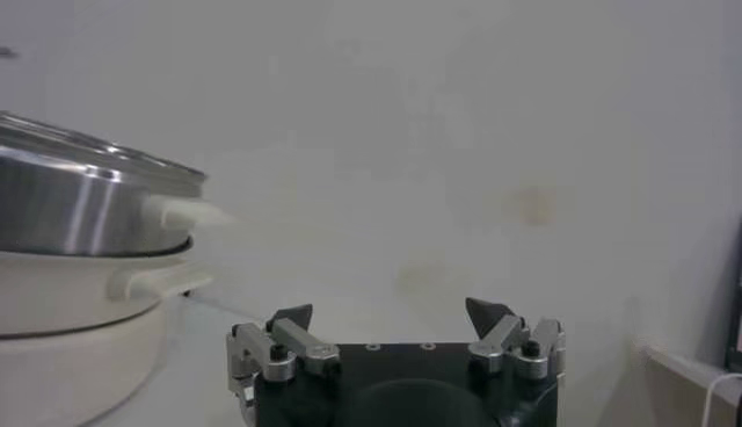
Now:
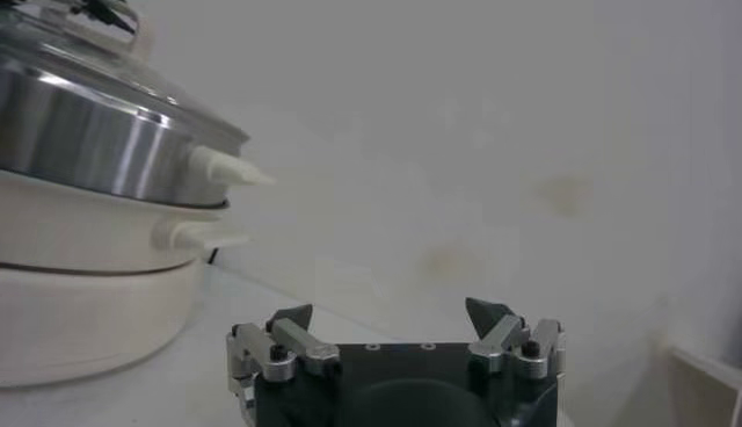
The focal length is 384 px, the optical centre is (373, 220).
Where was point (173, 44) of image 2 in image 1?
[138, 79]
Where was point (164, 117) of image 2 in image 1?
[114, 172]
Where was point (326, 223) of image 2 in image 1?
[301, 248]
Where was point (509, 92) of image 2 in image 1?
[472, 109]
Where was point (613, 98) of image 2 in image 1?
[573, 110]
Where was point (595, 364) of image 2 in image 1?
[574, 371]
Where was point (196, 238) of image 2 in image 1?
[155, 288]
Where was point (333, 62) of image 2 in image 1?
[298, 88]
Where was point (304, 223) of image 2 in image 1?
[279, 250]
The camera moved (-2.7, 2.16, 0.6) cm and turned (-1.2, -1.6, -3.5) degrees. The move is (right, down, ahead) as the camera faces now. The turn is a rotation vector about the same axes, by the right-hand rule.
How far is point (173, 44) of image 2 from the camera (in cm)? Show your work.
Same point in image 1: (138, 79)
Lens distortion: small
Corrected for the turn = (138, 79) rotated by (1.2, 1.6, 3.5) degrees = (160, 58)
Shift in y = 58 - 44 = 14 px
Pixels from centre = 58 - 220 = -162 px
Depth = (focal length * move down - pixels from centre * move ahead) / shift = (384 * 2.16 - (-162) * 0.6) / 14 = (829.44 - (-97.2)) / 14 = 926.64 / 14 = 66.2 cm
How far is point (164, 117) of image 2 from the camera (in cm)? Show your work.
Same point in image 1: (114, 172)
Lens distortion: small
Corrected for the turn = (114, 172) rotated by (1.2, 1.6, 3.5) degrees = (132, 150)
Shift in y = 150 - 117 = 33 px
Pixels from centre = 150 - 220 = -70 px
Depth = (focal length * move down - pixels from centre * move ahead) / shift = (384 * 2.16 - (-70) * 0.6) / 33 = (829.44 - (-42)) / 33 = 871.44 / 33 = 26.4 cm
